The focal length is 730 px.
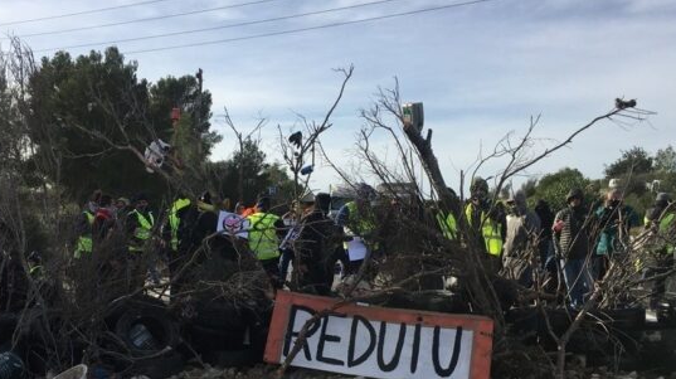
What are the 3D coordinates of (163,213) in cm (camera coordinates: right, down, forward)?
(-172, 24, 720)

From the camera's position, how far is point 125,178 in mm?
31643

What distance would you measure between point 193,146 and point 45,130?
274 cm

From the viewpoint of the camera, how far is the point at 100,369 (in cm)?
616

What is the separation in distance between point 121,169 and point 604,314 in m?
28.1

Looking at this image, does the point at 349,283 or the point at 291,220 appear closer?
the point at 349,283

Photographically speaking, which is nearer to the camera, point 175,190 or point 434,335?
point 434,335

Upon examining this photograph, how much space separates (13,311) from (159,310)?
4.62 ft

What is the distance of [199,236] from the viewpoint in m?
8.75

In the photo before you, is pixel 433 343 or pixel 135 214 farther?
pixel 135 214

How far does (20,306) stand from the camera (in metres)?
6.93

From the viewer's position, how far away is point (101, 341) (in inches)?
255

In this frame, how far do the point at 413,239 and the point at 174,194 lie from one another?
2.67 m

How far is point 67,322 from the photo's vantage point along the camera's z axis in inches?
249

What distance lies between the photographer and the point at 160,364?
20.5ft

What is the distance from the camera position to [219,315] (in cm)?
666

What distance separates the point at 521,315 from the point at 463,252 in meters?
0.79

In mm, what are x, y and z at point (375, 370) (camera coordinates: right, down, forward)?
(316, 1516, 6093)

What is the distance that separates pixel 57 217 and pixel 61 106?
74.7ft

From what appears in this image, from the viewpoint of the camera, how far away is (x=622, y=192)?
291 inches

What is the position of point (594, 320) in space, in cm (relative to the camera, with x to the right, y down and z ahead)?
(224, 114, 632)
